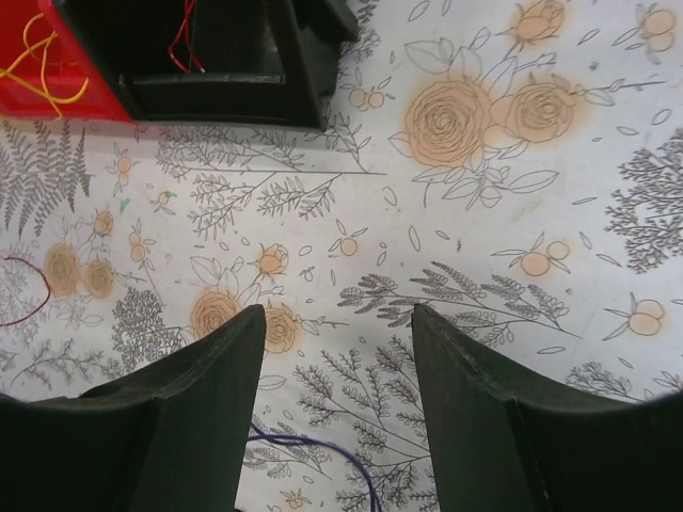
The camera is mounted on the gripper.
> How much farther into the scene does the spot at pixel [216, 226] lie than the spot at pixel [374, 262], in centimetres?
3.8 cm.
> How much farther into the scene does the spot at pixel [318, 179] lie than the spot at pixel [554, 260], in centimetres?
4.3 cm.
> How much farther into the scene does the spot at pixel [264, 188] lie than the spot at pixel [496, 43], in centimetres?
5.0 cm.
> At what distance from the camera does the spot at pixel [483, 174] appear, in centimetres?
19.2 cm.
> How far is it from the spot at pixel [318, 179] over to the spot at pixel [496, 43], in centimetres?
10.6 cm.
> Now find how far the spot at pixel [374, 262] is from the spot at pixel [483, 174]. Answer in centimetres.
6.7 cm.
